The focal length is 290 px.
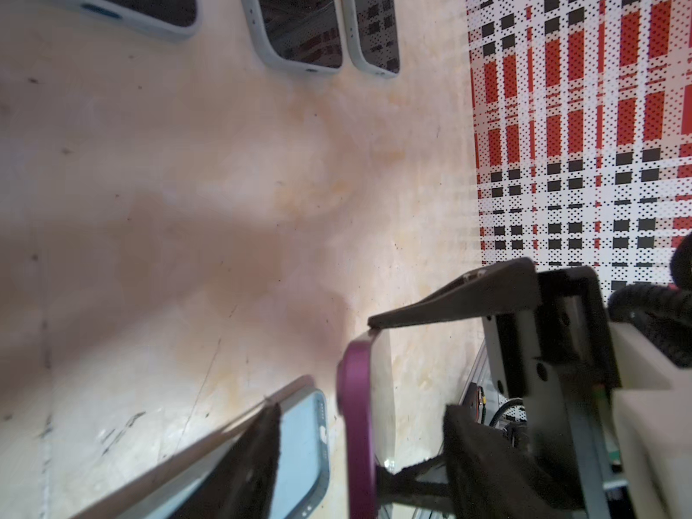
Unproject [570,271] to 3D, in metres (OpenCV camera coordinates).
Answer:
(0.099, 0.005, 0.124)

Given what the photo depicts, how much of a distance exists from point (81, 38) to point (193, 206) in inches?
2.48

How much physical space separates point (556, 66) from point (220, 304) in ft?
2.110

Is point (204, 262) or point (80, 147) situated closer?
point (80, 147)

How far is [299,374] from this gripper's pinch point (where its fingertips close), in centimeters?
10.6

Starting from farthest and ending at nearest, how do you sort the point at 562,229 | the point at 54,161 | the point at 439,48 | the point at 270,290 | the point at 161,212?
1. the point at 562,229
2. the point at 439,48
3. the point at 270,290
4. the point at 161,212
5. the point at 54,161

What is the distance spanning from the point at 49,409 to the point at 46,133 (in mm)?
86

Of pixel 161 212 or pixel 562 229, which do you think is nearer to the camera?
pixel 161 212

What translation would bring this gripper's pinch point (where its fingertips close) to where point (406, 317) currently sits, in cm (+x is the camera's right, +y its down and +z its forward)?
(2.4, -2.4, 4.2)

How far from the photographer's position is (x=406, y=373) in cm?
31.6

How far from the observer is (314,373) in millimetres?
204

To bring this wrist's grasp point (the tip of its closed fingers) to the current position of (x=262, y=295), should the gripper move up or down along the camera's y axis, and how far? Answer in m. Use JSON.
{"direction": "up", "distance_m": 0.031}

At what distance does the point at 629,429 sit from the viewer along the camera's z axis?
7.3 centimetres

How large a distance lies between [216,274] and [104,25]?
9.8cm

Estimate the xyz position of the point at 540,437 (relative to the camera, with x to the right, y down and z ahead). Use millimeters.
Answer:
(92, 78, 133)

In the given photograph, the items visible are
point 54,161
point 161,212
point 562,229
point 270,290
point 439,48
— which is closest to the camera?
point 54,161

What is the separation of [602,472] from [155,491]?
0.603ft

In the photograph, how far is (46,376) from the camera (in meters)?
0.104

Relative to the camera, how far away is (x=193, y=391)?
14.1cm

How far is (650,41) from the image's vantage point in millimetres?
413

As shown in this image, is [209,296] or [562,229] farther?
[562,229]

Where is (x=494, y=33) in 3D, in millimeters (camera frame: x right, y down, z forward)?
(278, -396, 527)

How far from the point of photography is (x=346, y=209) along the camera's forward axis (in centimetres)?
23.0

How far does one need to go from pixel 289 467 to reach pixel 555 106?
64.4 cm

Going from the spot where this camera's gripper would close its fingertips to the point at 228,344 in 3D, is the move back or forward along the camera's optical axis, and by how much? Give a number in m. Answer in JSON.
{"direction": "forward", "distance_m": 0.060}

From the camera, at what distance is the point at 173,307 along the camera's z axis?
0.438 ft

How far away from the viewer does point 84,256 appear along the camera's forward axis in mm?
110
